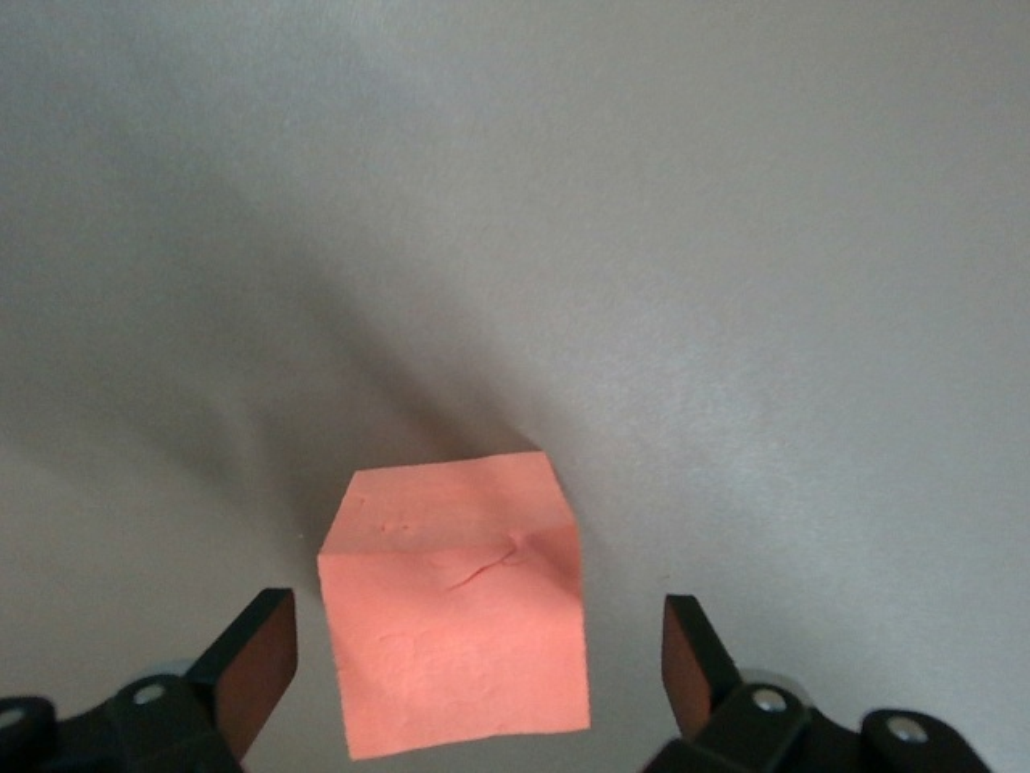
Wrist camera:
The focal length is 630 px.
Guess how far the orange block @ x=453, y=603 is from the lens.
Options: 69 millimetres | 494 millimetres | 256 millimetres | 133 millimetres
133 millimetres

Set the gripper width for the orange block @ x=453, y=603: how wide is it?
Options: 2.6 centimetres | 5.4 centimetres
5.4 centimetres

